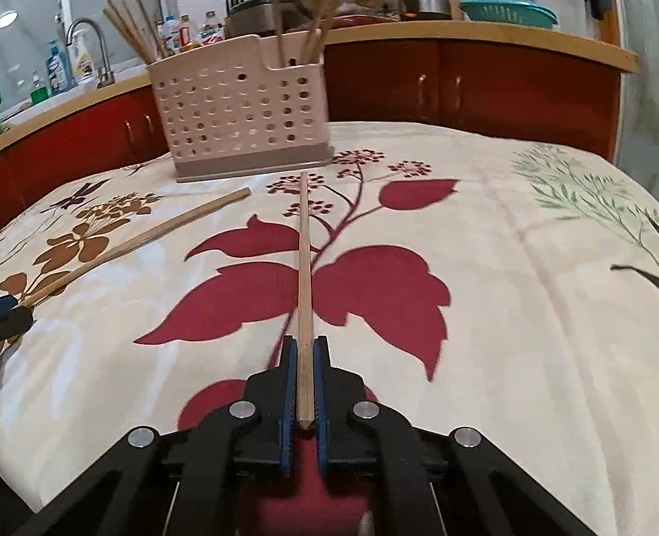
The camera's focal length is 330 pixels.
what depth is the surface at x=37, y=330 at
[cm]
15.4 centimetres
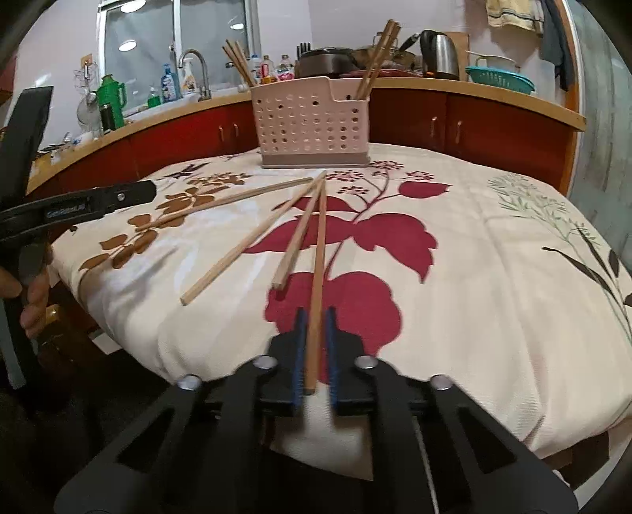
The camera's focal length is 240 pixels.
what depth is the surface at x=394, y=296 at
[cm]
14.3 centimetres
